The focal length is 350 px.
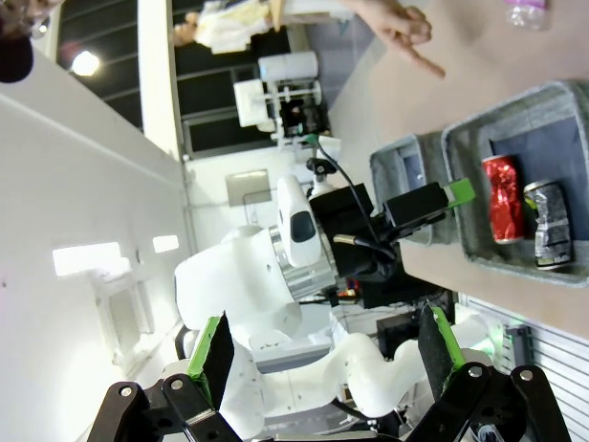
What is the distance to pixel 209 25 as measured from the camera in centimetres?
301.1

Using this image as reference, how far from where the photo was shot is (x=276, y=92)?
4814mm

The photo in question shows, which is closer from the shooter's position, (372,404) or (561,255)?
(561,255)

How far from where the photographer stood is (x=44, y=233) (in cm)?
184.5

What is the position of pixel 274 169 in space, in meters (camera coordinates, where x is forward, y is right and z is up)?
(5.690, -0.320, 0.833)

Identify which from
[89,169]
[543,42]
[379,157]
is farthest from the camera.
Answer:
[89,169]

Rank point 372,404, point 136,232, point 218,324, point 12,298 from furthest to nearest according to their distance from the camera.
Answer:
point 136,232
point 12,298
point 372,404
point 218,324

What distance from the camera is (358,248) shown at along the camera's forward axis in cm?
34.8

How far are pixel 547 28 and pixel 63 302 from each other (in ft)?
8.304

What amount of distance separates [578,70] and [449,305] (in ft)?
7.442

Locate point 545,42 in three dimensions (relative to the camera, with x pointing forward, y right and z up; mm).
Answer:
(328, 325, 233)

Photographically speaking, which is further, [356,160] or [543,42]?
[356,160]

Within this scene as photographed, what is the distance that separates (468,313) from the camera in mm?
894

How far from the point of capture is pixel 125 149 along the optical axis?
3.508 metres

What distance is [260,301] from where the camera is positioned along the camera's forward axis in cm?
36.5

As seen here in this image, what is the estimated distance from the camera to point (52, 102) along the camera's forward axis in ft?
6.815

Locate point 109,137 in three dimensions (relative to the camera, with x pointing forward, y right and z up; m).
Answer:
(3.106, -1.839, 0.839)

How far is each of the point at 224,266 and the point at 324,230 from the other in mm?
111

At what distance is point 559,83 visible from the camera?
10.41 inches

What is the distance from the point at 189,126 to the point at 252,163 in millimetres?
1285

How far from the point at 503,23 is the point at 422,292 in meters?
1.738

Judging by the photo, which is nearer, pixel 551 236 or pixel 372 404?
pixel 551 236

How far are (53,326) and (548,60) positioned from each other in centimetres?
241.7
